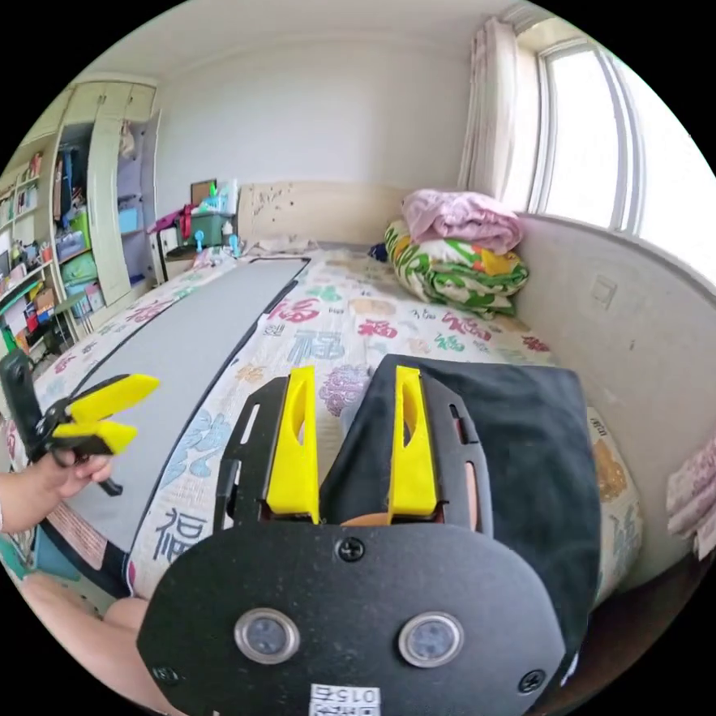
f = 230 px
Relative to the camera, pixel [323, 235] sits at a depth of 331cm.
Comparing pixel [284, 338] and pixel [517, 225], the smaller distance from the camera belongs to pixel [284, 338].
The depth of pixel [297, 301] is 141cm.
The Euclidean distance from pixel [514, 269] to pixel [517, 225] measures 41cm.
Of the pair pixel [326, 227] and pixel [499, 289], the one farther out is pixel [326, 227].
